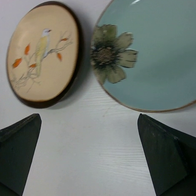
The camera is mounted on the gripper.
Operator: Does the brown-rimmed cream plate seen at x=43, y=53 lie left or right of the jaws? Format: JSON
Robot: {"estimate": "left"}
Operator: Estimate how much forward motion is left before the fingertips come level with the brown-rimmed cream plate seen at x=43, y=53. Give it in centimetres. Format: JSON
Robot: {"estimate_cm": 21.1}
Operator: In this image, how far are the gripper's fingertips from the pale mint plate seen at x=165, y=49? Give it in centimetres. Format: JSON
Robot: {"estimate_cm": 15.9}
